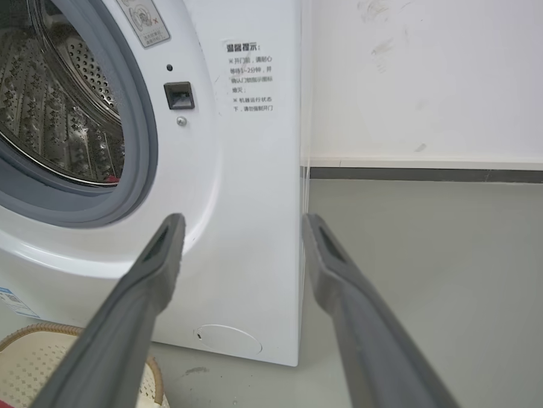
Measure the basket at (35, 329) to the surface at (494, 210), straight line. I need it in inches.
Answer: Approx. 40.8 inches
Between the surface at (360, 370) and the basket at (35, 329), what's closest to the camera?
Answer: The surface at (360, 370)
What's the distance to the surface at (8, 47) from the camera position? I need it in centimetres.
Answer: Approx. 43.9 centimetres
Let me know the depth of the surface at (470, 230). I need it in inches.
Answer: Approx. 30.1 inches
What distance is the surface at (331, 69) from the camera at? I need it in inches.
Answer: Approx. 30.1 inches
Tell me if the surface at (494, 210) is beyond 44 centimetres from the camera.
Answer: Yes
